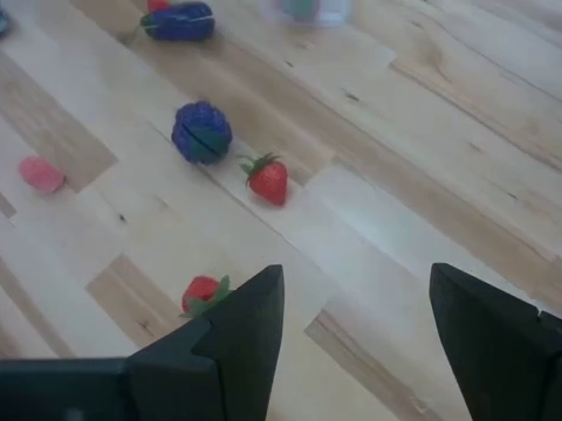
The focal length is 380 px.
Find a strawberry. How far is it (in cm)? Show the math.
Pixel: (267, 170)
Endpoints: (264, 156), (264, 198)
Size in the image = 198 - 156 = 42 px
True size ≈ 3.4 cm
Distance from the camera = focal length * true size / size in the image = 380 * 3.4 / 42 = 30.8 cm
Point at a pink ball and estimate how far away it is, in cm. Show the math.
Pixel: (43, 177)
Endpoints: (31, 185), (49, 163)
Size in the image = sqrt((49 - 31)^2 + (185 - 163)^2) = 28 px
True size ≈ 2.3 cm
Distance from the camera = focal length * true size / size in the image = 380 * 2.3 / 28 = 31.2 cm
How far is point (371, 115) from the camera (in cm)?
36.3
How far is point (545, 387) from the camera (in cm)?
5.9
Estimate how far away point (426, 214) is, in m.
0.327
